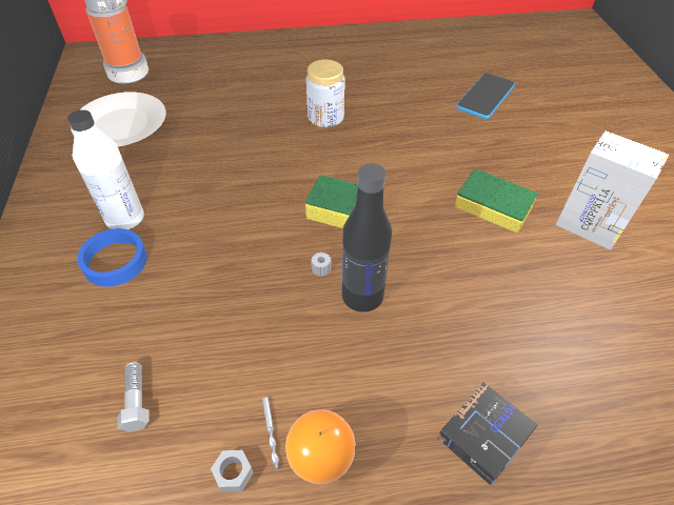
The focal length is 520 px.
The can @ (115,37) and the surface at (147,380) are 70.3 cm apart.
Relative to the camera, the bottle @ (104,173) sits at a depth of 72.9 cm.
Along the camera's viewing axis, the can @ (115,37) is 100.4 cm out.
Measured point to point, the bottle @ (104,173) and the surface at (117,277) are 14.8 cm apart.
